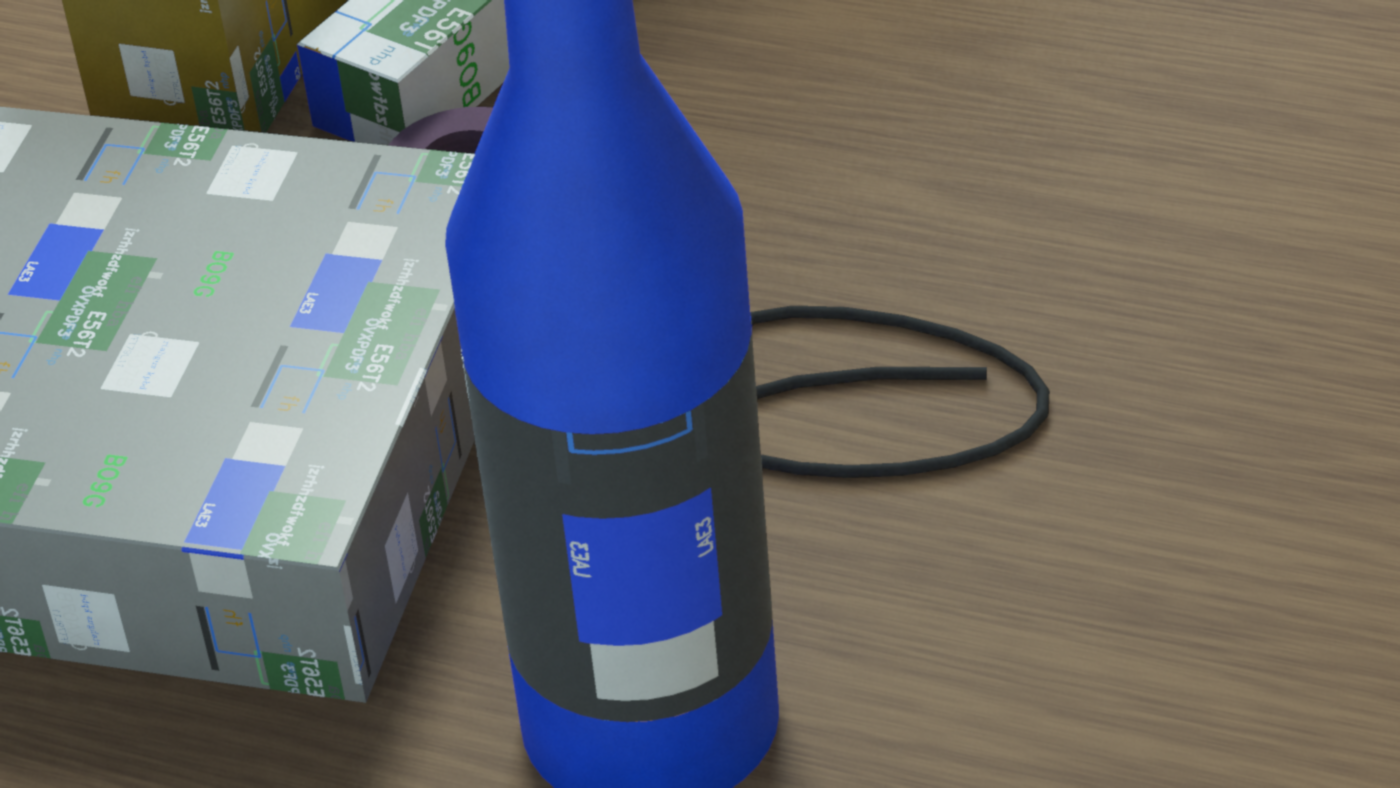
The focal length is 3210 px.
which farther the spot at (347, 498) vs the spot at (308, 59):
the spot at (308, 59)
the spot at (322, 328)–the spot at (1105, 257) distance:
27 centimetres
the spot at (265, 241) distance to camera:
102 centimetres
the spot at (322, 328) depth from viewpoint:
99 centimetres
the spot at (431, 321) observed depth:
99 centimetres
the spot at (772, 507) ↔ the spot at (431, 321) distance:
12 centimetres
